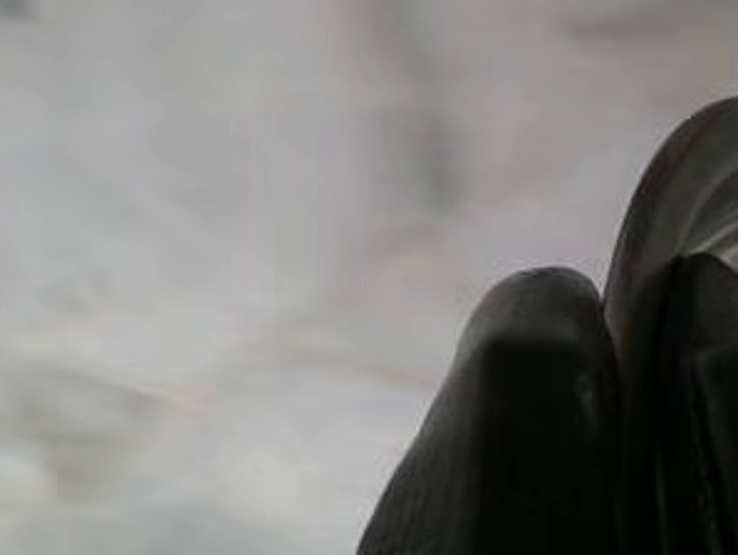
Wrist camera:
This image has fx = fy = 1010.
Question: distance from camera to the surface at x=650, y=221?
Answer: 100 mm

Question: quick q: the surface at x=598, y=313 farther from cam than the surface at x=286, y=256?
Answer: no

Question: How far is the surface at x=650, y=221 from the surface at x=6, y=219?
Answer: 866 mm

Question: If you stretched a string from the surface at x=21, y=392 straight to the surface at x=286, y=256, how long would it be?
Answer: 252 mm

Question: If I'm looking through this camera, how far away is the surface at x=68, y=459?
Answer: 880 mm

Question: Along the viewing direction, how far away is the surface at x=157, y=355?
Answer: 862 mm

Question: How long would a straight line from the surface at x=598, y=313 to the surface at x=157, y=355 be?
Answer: 802 mm

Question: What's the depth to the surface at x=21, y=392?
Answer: 894 mm

